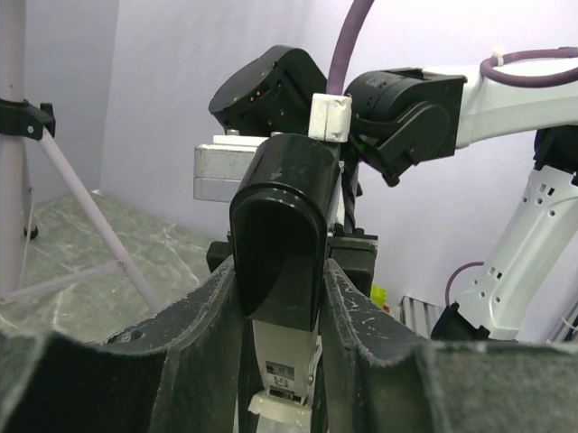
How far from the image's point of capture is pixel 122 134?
0.84 meters

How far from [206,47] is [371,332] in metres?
0.77

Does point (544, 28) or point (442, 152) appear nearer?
point (442, 152)

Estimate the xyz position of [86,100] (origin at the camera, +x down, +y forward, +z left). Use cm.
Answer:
(-22.7, 77.1, 39.6)

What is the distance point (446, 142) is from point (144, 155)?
709 millimetres

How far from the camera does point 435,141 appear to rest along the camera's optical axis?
264 mm

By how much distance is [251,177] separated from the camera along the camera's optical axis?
10.9 centimetres

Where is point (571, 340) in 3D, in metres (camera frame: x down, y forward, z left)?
(0.228, 0.692, -0.519)

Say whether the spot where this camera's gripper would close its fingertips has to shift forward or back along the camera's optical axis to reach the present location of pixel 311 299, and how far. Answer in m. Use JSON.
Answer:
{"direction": "back", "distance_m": 0.030}

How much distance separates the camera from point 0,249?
16.40 inches

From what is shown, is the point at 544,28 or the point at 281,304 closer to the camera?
the point at 281,304

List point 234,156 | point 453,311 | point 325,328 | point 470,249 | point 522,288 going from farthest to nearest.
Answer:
point 470,249
point 453,311
point 522,288
point 234,156
point 325,328

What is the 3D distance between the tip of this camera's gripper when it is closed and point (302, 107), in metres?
0.13

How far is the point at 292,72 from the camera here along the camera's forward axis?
0.782ft

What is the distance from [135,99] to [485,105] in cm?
71.3

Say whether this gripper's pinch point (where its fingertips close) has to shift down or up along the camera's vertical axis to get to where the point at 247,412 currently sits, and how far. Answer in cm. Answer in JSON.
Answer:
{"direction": "down", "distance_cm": 8.7}

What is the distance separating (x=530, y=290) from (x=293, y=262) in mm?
410

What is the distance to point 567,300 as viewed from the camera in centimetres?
71.3

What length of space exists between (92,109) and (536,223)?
2.620 feet

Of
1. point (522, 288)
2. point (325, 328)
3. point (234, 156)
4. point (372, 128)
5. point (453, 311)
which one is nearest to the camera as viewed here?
point (325, 328)

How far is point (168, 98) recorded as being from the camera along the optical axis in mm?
789

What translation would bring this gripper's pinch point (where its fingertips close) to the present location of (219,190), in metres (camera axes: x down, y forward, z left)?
(-0.029, 0.009, 0.026)

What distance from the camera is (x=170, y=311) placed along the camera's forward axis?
0.09 metres

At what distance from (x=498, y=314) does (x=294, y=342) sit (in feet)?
1.22

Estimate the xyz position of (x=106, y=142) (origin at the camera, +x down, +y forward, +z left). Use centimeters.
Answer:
(-16.2, 85.4, 39.6)

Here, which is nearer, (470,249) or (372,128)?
(372,128)

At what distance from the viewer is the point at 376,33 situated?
2.174 feet
